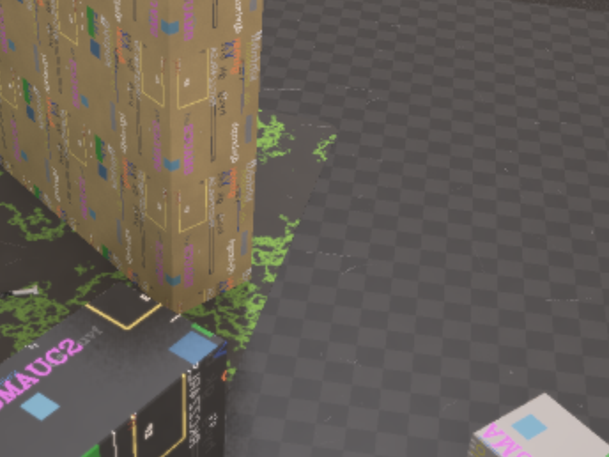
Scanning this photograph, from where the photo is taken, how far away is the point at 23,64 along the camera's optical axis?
610 mm

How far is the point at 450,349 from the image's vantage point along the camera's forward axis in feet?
1.91

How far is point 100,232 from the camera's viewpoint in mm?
615

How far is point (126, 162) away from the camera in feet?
1.84

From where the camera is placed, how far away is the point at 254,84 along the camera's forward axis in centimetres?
54.1

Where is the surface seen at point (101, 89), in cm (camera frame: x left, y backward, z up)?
(9.8, -55.4, 6.7)

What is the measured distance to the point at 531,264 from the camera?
0.64m

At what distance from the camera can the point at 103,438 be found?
41.6 centimetres

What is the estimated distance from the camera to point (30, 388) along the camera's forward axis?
0.43 meters

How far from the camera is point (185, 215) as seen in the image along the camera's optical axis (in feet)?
1.82
